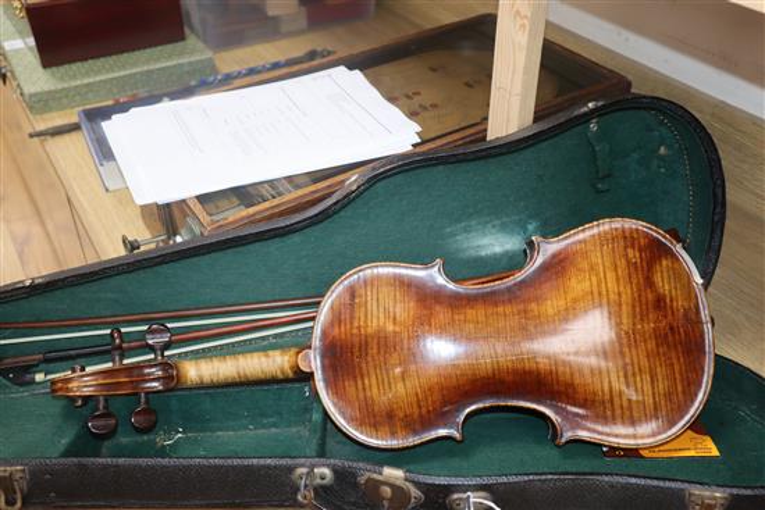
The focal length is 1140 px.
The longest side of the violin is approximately 56.3cm.
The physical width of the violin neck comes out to 2.5cm.
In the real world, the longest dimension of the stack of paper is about 31.1cm.
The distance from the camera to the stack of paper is 117.4cm.
